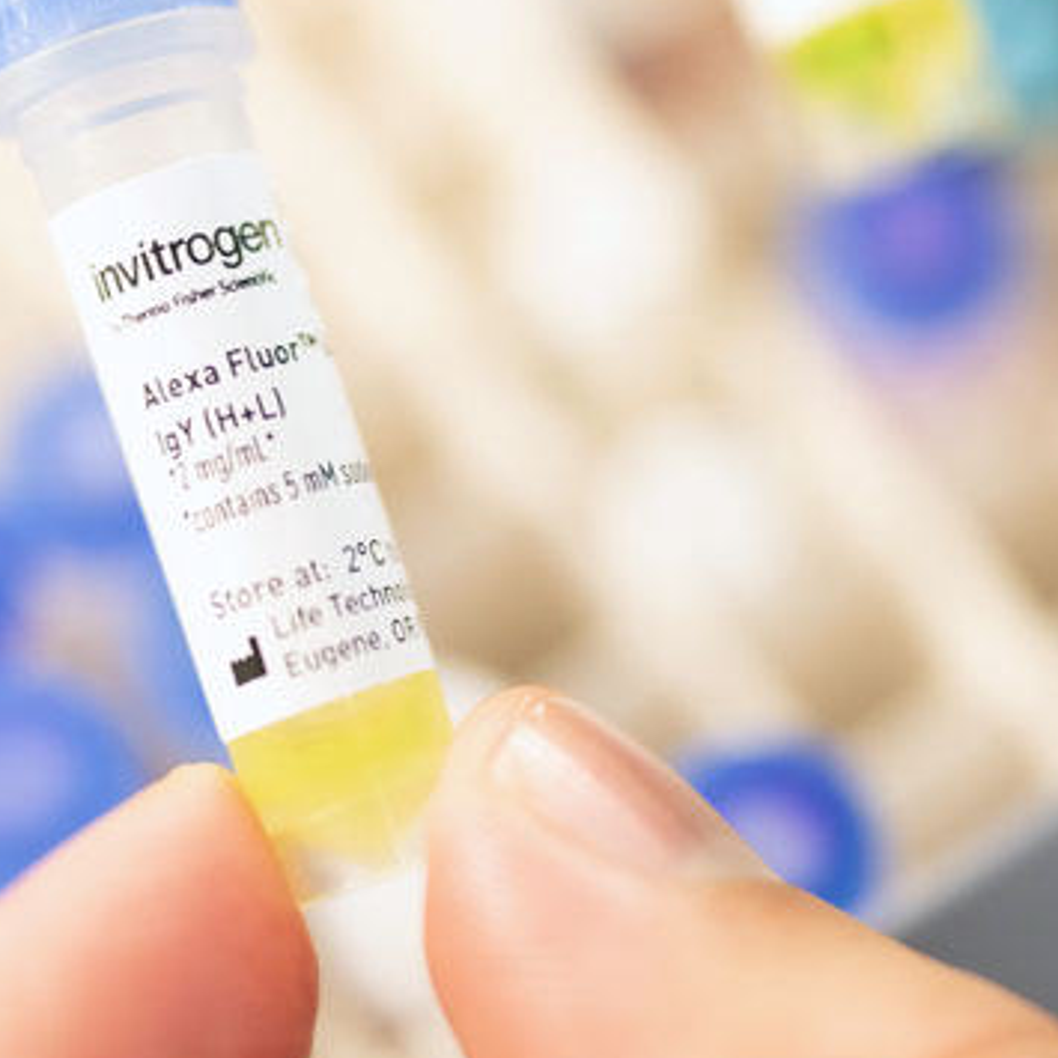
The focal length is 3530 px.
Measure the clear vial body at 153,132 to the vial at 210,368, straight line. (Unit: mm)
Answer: 11 mm
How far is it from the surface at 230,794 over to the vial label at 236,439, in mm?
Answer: 16 mm
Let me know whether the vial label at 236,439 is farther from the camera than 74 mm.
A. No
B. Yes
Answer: B.
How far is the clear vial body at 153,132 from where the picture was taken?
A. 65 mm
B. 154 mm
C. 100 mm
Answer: B.
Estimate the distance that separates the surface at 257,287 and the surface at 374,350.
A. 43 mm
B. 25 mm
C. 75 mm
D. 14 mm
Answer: C.
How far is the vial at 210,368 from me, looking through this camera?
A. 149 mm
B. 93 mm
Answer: A.
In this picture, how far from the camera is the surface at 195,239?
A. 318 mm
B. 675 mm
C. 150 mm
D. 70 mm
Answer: C.
